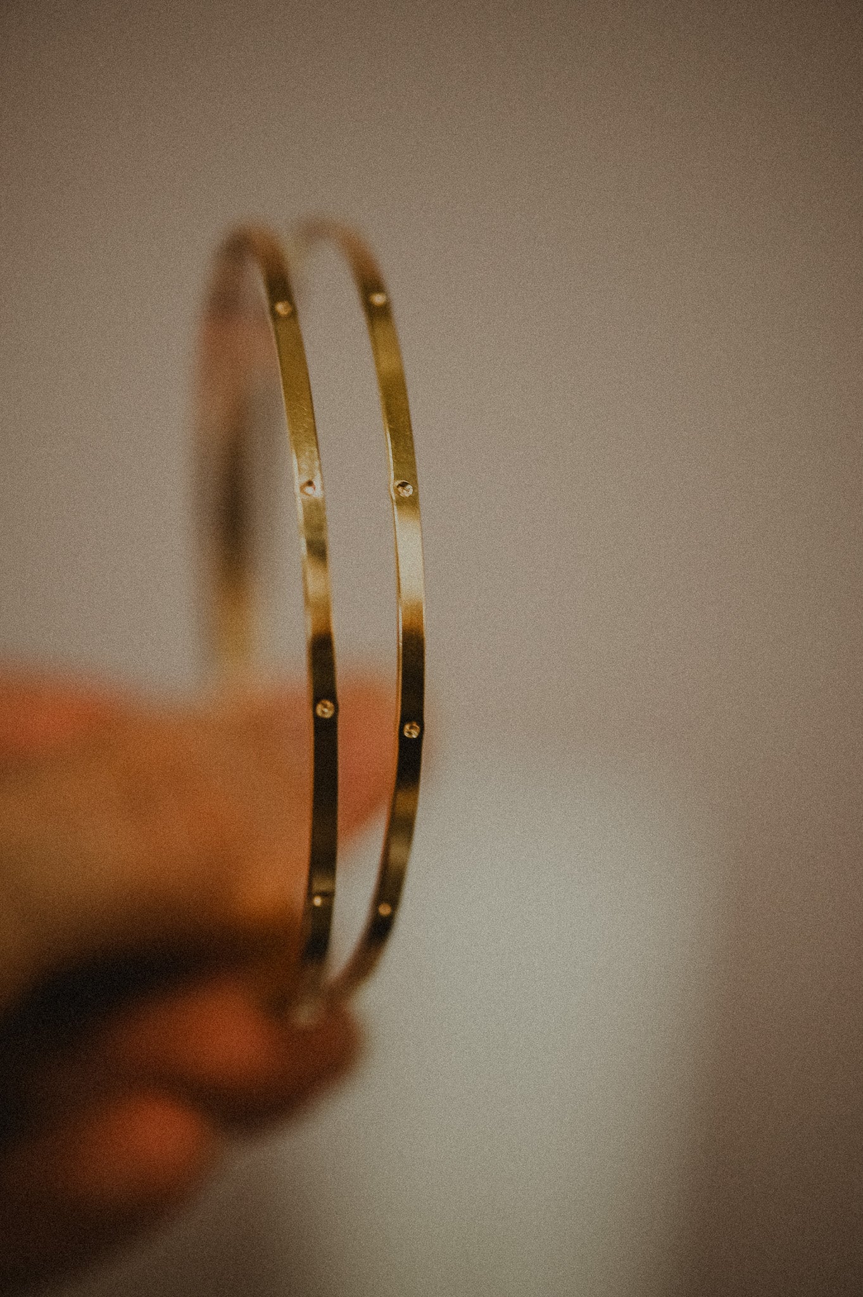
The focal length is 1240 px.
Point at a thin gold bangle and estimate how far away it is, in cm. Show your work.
Pixel: (406, 594)
Endpoints: (344, 226), (375, 962)
Apparent size = sqrt((375 - 344)^2 + (962 - 226)^2) = 737 px
Actual size: about 6.1 cm
Depth = focal length * actual size / apparent size = 1240 * 6.1 / 737 = 10.3 cm
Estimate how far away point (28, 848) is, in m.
0.11
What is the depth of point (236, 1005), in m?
0.13
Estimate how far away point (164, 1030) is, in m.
0.12
